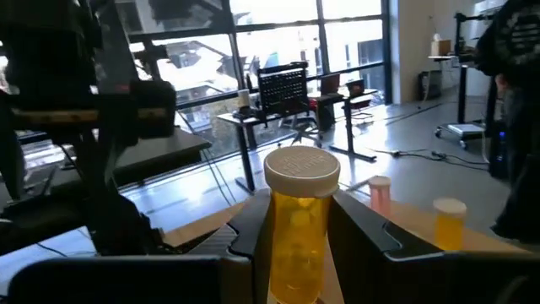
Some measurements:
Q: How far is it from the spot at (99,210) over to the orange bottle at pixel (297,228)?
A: 1.5 feet
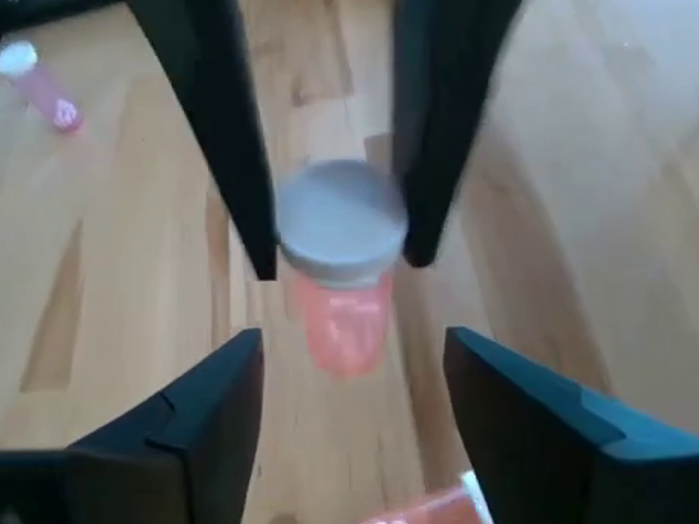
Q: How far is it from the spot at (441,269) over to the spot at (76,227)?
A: 0.8 feet
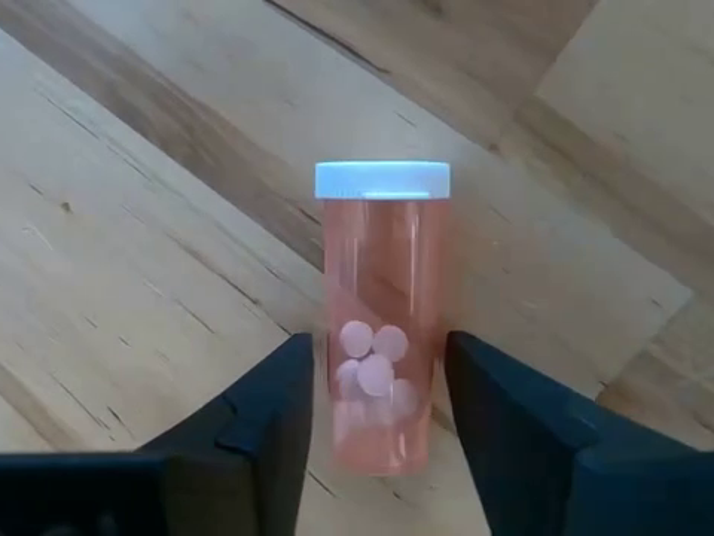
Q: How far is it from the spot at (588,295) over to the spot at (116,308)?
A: 0.4 feet
